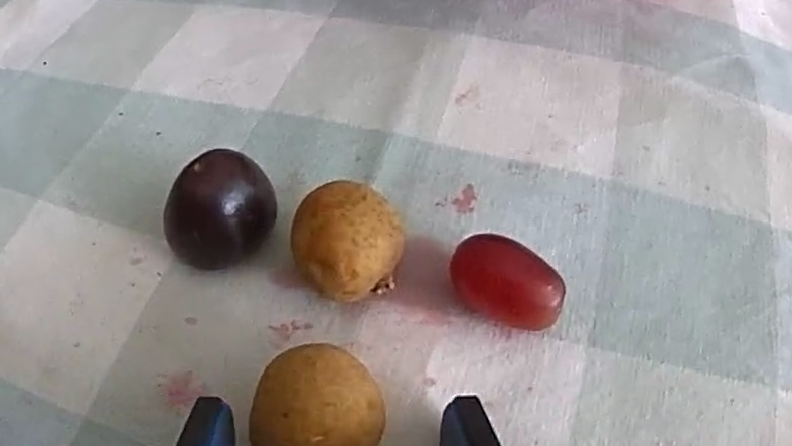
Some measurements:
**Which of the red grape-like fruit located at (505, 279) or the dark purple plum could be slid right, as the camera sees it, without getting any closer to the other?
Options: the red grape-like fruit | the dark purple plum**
the red grape-like fruit

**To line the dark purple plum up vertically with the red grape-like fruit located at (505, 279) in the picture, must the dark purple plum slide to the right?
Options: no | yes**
yes

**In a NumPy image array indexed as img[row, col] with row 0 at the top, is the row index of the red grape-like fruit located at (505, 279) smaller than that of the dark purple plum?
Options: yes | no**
no

